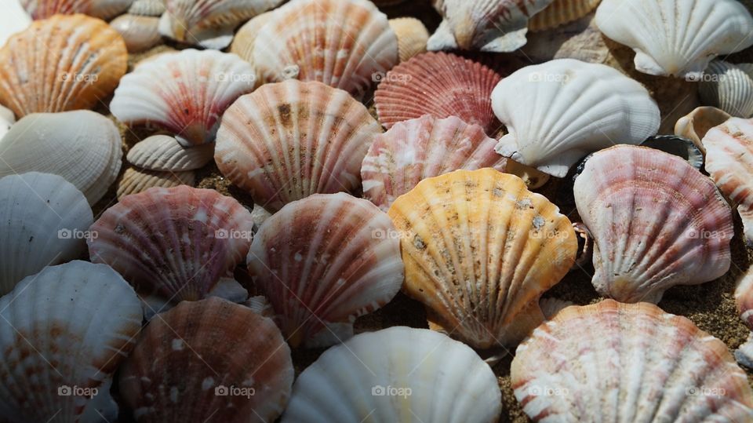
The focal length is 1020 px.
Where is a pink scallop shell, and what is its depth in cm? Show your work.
Pixel: (438, 90)
Edge pixels: (377, 90), (492, 90)
Apparent span = 492 - 377 = 115 px
True span ≈ 4.0 cm
Distance from the camera = focal length · true span / apparent span = 1020 · 4.0 / 115 = 35.5 cm
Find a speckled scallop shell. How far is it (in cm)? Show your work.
Pixel: (481, 253)
Edge pixels: (420, 183), (541, 321)
Apparent span = √((541 - 420)² + (321 - 183)²) = 184 px
True span ≈ 5.6 cm
Distance from the camera = focal length · true span / apparent span = 1020 · 5.6 / 184 = 31.0 cm
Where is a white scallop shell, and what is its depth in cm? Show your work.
Pixel: (570, 112)
Edge pixels: (500, 118), (656, 106)
Apparent span = √((656 - 500)² + (118 - 106)²) = 156 px
True span ≈ 5.2 cm
Distance from the camera = focal length · true span / apparent span = 1020 · 5.2 / 156 = 34.0 cm
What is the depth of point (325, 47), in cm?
36.0
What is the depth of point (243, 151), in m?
0.338
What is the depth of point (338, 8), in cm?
36.6
